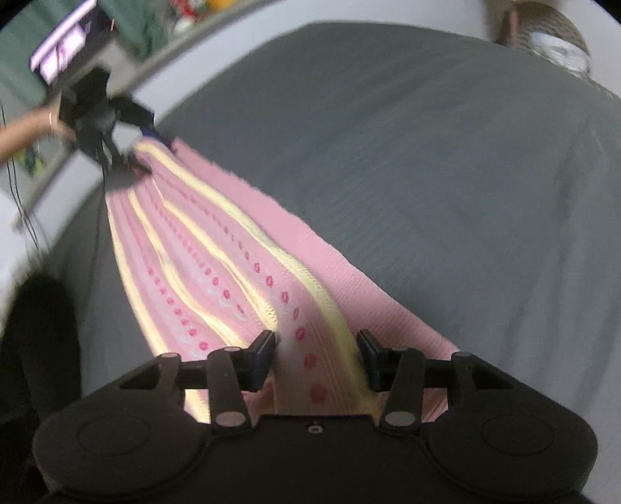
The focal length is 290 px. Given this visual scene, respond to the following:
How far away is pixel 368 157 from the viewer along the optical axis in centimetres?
26.0

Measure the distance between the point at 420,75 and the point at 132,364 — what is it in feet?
1.591

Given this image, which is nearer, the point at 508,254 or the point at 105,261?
the point at 508,254

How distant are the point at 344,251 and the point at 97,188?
63.2cm

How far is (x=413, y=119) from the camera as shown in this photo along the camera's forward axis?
0.265m

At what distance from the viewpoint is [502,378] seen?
7.0cm

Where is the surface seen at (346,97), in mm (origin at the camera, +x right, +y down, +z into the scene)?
(38, -218, 322)

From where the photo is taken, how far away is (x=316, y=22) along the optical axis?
21.57 inches

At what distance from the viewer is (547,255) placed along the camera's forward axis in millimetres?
163

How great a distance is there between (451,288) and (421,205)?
0.074 m

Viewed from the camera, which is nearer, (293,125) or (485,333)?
(485,333)

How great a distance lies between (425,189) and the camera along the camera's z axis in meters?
0.223

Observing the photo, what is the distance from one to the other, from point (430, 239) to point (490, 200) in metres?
0.063

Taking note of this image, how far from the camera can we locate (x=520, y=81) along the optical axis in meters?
0.242

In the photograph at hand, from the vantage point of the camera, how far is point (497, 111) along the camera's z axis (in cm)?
23.4

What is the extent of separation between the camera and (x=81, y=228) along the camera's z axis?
1.504ft

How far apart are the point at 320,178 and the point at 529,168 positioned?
7.81 inches

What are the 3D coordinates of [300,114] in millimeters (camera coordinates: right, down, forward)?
(-20, -197, 334)

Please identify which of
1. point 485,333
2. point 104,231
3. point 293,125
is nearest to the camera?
point 485,333

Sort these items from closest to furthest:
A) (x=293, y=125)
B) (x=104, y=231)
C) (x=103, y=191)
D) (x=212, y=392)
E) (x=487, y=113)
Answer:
(x=212, y=392)
(x=487, y=113)
(x=293, y=125)
(x=104, y=231)
(x=103, y=191)

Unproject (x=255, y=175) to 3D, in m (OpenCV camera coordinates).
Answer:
(-0.067, -0.103, 0.304)

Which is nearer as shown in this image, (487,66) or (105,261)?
(487,66)

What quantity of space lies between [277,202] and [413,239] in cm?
13.2
